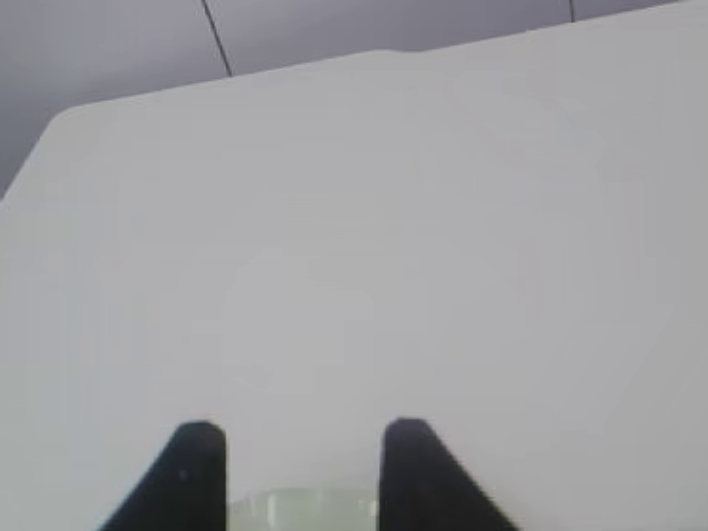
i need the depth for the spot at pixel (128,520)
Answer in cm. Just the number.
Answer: 9.1
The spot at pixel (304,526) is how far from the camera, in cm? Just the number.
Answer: 52.1
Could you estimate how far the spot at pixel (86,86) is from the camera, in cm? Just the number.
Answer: 113.4
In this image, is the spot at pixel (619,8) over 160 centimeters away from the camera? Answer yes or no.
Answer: no
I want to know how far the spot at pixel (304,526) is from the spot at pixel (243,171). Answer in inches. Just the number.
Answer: 18.0
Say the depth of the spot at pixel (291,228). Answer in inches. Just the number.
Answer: 32.0
